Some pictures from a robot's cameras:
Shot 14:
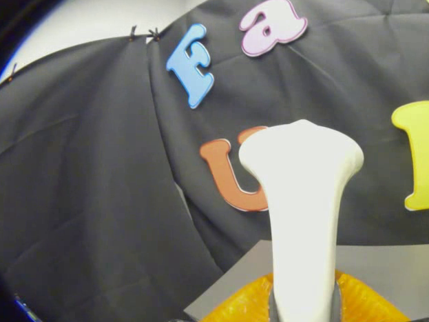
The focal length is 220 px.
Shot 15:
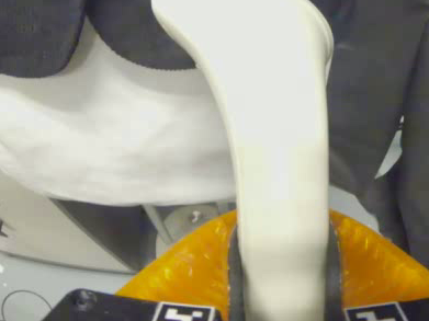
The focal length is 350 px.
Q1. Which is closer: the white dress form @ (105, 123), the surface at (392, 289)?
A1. the surface at (392, 289)

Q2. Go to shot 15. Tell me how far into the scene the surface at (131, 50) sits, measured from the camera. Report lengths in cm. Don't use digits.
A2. twenty-three centimetres

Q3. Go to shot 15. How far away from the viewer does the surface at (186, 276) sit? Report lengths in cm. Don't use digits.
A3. eleven centimetres

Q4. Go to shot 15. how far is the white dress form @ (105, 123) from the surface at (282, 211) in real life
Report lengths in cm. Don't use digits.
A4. twenty-two centimetres

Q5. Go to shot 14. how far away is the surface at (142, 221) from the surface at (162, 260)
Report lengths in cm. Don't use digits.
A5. nineteen centimetres

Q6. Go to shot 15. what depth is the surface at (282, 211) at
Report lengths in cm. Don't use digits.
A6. eleven centimetres

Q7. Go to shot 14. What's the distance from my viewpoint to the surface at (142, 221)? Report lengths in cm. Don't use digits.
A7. seventy-nine centimetres

